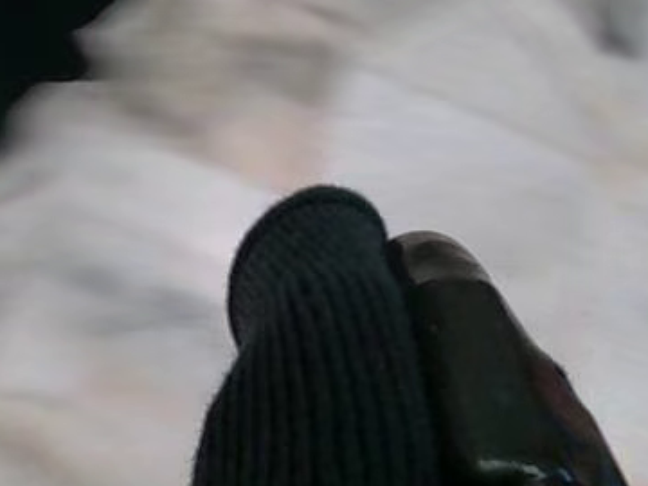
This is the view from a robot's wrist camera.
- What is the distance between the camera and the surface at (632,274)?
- 83.8 cm
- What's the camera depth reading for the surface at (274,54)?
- 97.0 cm
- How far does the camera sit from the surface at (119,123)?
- 90.9 cm
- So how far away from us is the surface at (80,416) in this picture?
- 74.7 cm
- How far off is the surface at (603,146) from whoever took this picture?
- 91.1 cm
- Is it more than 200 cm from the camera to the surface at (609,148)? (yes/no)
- no
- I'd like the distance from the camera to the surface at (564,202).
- 87.1 cm
